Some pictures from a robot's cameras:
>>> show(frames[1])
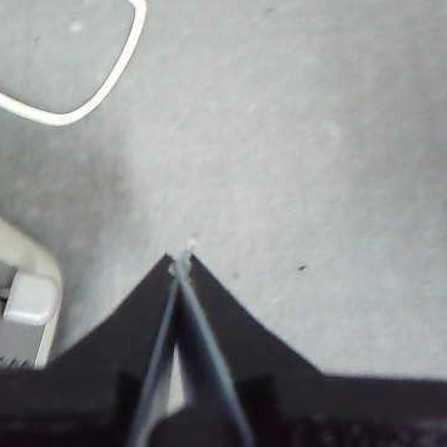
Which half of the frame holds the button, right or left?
left
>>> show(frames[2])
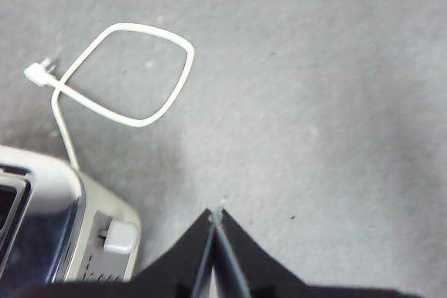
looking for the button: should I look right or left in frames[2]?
left
